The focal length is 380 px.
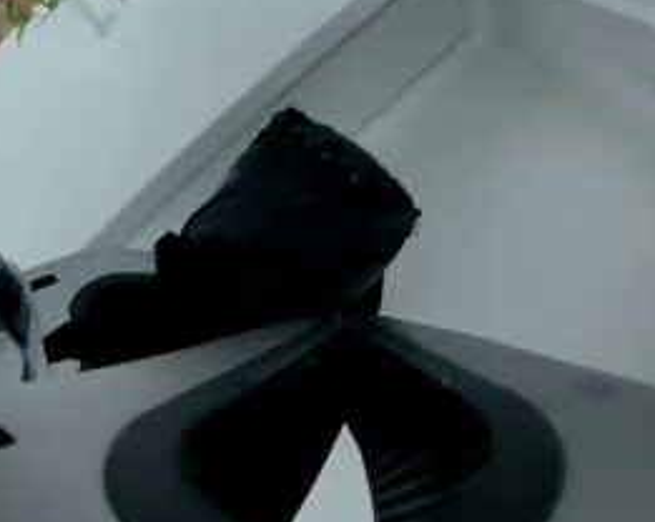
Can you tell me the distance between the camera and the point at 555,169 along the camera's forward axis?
0.751 feet

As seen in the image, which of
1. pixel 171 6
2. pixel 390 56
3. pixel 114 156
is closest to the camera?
pixel 114 156

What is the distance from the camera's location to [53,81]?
40.7cm

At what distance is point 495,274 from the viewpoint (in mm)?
236

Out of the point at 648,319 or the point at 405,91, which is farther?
the point at 405,91

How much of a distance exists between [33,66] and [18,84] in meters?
0.041

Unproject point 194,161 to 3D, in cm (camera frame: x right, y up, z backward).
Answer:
(-7.7, 5.4, -20.7)

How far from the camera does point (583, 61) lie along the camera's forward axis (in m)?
0.204

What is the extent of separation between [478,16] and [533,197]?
0.164 m

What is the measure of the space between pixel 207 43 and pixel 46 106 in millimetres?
292

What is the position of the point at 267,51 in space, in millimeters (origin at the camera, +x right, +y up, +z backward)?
(-38, 122, -199)

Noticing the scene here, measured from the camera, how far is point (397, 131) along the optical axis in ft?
0.984

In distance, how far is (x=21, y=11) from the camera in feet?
1.059

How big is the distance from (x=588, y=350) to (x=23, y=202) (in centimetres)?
45.3

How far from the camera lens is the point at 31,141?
35.7 centimetres

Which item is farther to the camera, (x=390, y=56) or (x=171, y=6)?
(x=171, y=6)

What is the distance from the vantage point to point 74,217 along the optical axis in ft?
0.779

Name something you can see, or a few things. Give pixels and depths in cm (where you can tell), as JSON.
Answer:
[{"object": "drawer floor", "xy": [616, 181], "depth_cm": 20.7}, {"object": "umbrella", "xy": [274, 232]}]
